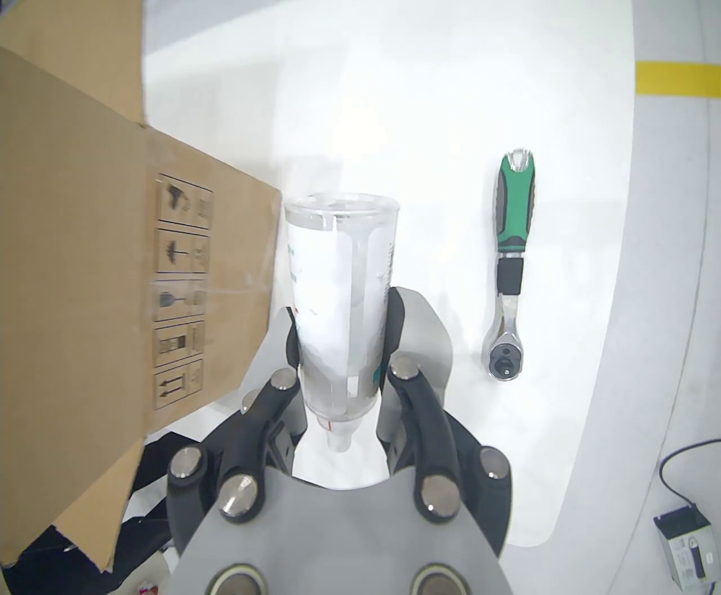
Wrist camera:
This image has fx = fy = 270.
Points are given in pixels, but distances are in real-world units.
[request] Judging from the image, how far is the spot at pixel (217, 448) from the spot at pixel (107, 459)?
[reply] 180 mm
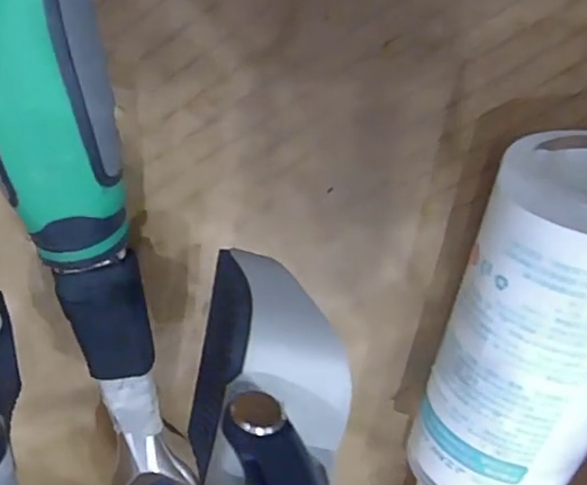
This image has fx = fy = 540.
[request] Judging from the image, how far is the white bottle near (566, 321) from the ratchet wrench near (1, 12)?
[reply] 122 mm
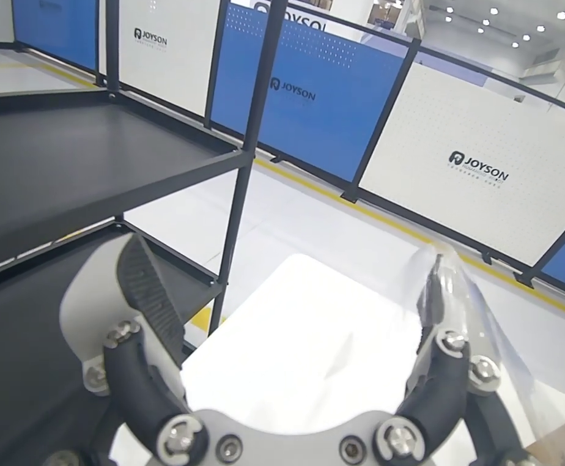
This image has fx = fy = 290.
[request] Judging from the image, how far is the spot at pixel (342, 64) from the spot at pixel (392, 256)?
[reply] 1388 mm
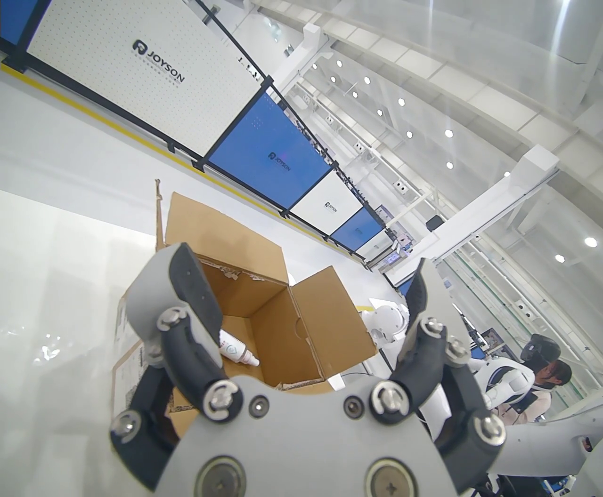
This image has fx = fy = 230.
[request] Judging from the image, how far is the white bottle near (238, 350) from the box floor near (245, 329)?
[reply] 102 mm
